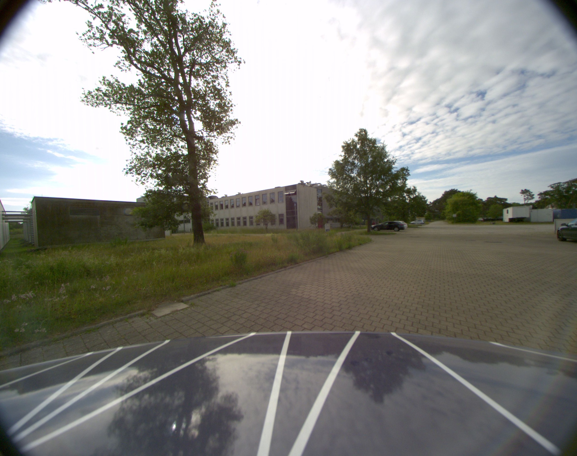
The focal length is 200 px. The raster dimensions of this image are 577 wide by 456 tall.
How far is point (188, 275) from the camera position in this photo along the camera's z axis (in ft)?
17.5

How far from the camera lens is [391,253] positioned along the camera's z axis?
10133 millimetres

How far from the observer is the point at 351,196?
908 inches

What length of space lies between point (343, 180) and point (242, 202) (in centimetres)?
2489

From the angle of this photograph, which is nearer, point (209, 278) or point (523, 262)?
point (209, 278)

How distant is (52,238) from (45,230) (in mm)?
731

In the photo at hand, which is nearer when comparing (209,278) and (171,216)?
(209,278)

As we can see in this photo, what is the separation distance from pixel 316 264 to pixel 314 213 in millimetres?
30092

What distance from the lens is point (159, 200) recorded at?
1159cm

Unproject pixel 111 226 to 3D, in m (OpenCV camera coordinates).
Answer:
(-16.11, -0.33, 18.29)

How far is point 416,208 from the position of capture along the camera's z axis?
44718 millimetres

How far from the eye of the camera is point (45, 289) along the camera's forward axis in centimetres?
453

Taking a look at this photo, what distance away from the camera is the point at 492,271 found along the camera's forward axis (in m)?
6.42

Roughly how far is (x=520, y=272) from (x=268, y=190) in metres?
34.3

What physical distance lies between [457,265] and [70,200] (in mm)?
25473

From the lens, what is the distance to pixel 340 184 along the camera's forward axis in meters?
21.7

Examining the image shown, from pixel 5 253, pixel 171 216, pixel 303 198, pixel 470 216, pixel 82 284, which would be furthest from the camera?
pixel 470 216

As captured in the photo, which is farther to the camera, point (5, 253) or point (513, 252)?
point (5, 253)

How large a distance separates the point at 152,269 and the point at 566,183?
27808 millimetres

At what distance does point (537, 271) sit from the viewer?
6.18 m

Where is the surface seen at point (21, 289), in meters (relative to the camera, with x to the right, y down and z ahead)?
(-5.91, 1.31, 4.47)

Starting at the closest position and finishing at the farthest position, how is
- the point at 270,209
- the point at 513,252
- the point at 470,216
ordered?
the point at 513,252 < the point at 270,209 < the point at 470,216

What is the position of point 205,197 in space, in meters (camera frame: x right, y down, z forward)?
(-5.40, -2.13, 13.04)
